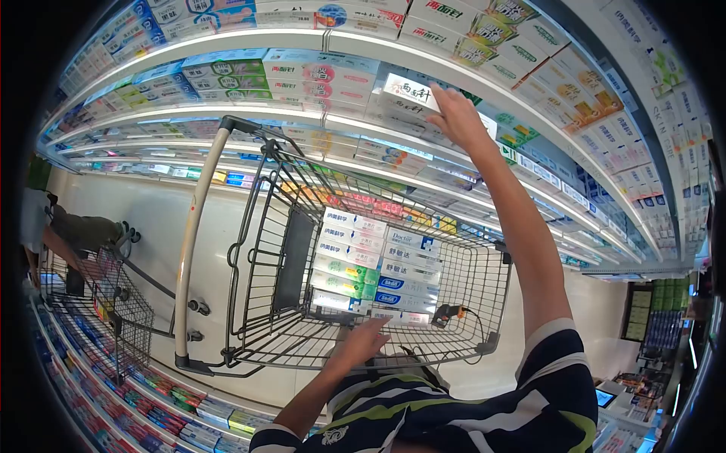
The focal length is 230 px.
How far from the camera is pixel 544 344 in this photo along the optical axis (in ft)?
0.619

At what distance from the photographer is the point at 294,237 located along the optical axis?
612mm

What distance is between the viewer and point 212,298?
51.33 inches

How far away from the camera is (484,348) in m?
0.612

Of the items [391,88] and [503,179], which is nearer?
[503,179]

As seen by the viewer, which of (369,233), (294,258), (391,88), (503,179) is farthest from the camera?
(369,233)

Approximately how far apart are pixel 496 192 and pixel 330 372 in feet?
1.411

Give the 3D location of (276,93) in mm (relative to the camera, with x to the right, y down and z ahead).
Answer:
(-229, -347, 420)

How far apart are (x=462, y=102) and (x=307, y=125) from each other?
0.427m

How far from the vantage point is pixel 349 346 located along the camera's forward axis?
0.430 metres

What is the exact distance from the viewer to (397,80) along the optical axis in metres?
0.318

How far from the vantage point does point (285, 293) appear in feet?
1.971

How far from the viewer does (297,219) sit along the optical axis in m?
0.604

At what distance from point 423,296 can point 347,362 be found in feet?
1.679

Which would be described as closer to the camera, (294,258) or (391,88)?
(391,88)

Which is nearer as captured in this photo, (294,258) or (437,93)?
(437,93)

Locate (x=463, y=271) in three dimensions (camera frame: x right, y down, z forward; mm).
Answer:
(376, 119, 929)

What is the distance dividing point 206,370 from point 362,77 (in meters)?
0.648

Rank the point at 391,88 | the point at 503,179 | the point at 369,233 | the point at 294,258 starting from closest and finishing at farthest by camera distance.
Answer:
the point at 503,179 < the point at 391,88 < the point at 294,258 < the point at 369,233

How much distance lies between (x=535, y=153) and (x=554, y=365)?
65.6cm

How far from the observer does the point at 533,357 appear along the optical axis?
0.196m

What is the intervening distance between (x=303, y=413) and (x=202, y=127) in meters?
0.876

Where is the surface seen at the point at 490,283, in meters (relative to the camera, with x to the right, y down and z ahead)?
(0.407, 0.140, 0.736)
